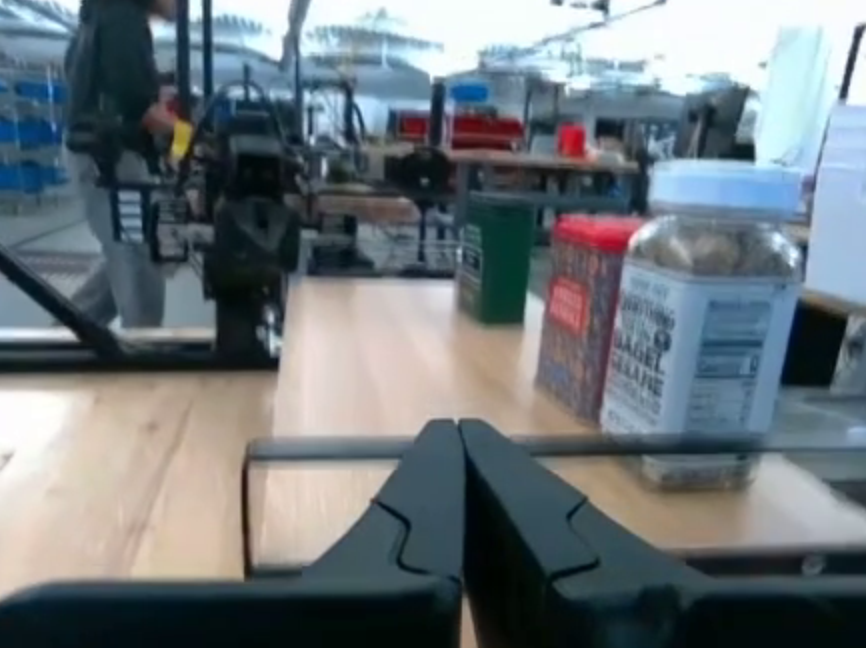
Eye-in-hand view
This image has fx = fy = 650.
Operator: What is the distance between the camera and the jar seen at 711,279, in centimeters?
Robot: Roughly 20.3 cm from the viewpoint.
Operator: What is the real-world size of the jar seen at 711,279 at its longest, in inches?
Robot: 3.4 in, roughly.
